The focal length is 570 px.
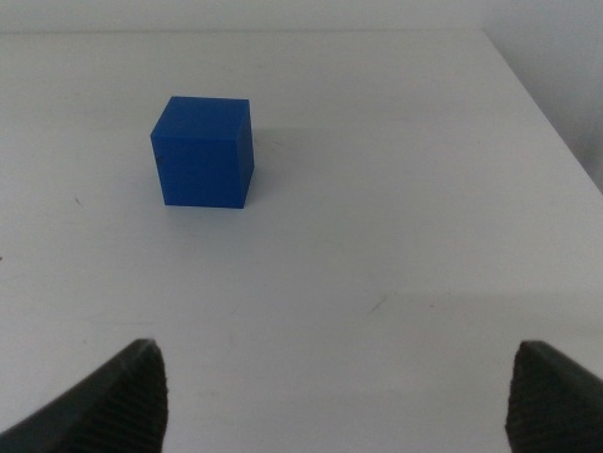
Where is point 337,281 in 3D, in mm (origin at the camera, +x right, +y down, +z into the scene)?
(20, 30, 315)

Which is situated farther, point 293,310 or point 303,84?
point 303,84

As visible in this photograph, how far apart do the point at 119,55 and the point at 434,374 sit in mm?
445

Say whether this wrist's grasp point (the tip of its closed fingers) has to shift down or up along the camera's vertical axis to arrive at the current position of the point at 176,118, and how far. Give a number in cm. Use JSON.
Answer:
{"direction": "up", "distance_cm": 9.9}

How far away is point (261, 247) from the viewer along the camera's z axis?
0.338 meters

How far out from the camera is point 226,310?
0.298m

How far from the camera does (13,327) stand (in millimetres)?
290

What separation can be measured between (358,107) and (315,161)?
9.1 centimetres

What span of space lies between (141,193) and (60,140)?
0.333ft

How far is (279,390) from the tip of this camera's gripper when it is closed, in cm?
14.8

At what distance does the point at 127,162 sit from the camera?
410 mm

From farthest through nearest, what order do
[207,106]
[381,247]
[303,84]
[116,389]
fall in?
[303,84] → [207,106] → [381,247] → [116,389]

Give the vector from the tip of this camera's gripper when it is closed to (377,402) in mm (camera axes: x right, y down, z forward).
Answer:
(27, 46, 136)

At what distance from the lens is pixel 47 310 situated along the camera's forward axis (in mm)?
299

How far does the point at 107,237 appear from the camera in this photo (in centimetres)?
34.5

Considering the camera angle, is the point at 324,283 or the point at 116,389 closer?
the point at 116,389

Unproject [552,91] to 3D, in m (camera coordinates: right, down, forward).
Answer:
(0.289, -0.156, 0.660)

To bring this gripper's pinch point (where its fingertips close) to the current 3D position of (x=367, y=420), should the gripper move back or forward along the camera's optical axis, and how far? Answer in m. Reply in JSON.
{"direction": "forward", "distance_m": 0.129}

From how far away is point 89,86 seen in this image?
507 mm

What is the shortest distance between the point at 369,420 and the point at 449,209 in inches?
6.48

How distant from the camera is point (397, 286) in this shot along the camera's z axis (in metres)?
0.312

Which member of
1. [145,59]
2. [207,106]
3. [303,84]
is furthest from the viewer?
[145,59]

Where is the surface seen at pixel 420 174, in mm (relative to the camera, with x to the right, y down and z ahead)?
(83, -36, 396)

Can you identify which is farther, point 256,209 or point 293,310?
point 256,209

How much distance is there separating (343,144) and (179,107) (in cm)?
12.9

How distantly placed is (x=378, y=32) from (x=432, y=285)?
1.247 ft

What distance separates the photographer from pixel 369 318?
0.293 m
